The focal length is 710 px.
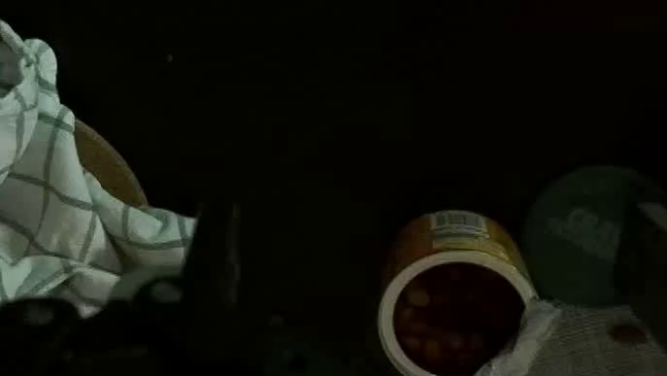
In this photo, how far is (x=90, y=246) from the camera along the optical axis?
41.6 centimetres

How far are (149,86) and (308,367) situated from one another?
363mm

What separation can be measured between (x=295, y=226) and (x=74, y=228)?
0.436ft

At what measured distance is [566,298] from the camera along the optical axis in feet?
1.448

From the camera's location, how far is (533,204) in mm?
426

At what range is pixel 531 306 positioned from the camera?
15.09 inches

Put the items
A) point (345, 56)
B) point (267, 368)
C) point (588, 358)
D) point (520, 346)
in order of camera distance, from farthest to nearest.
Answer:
point (588, 358), point (345, 56), point (520, 346), point (267, 368)

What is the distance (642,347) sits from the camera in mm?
447

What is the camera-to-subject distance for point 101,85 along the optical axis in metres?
0.430

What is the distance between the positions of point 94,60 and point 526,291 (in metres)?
0.284

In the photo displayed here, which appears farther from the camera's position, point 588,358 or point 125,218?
point 588,358

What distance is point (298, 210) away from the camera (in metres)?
0.443

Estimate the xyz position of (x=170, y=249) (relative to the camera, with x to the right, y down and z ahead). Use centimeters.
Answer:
(-9.6, 3.6, 41.5)

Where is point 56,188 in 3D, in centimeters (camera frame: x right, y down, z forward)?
(-16.2, 0.1, 40.8)

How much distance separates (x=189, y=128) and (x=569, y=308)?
0.836 feet

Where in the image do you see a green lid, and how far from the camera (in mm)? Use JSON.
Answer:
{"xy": [574, 225], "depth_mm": 427}

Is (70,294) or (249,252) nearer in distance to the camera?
(70,294)

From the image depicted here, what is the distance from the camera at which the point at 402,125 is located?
419mm
